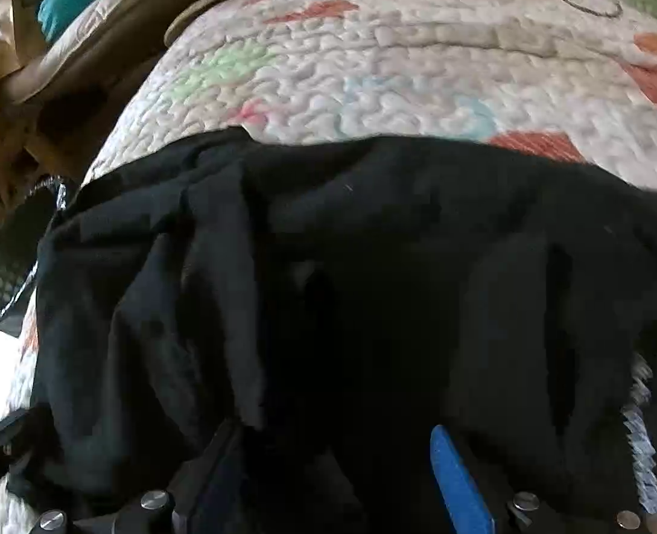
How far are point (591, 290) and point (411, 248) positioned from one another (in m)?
0.073

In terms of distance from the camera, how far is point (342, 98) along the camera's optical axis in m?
0.228

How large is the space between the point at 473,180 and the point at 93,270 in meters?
0.177

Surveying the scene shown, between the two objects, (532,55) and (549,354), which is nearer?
(549,354)

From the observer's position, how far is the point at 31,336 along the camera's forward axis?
0.652ft

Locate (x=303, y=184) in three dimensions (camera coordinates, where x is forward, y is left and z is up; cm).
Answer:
(16.0, 1.1, 3.6)

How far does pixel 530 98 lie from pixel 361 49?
13.0cm

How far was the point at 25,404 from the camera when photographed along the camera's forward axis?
0.168m

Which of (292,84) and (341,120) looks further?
(292,84)

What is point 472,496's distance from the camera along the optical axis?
0.222 feet

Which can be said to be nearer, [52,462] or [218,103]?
[52,462]

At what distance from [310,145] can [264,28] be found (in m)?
0.227

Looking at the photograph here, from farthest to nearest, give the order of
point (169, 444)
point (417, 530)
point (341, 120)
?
point (341, 120)
point (169, 444)
point (417, 530)

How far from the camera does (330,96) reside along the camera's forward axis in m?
0.231

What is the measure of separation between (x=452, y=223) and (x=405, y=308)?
4.0 centimetres

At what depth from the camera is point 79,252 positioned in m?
0.161

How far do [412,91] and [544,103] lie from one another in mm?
89

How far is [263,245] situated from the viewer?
13.8 cm

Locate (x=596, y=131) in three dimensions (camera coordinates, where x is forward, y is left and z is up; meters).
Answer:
(0.180, -0.167, 0.095)

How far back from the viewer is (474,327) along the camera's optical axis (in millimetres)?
118

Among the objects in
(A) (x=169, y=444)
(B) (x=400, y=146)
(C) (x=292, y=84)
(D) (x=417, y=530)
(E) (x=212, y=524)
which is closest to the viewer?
(E) (x=212, y=524)

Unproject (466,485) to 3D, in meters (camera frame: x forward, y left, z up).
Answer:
(0.073, -0.033, -0.051)

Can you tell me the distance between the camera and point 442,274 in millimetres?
131
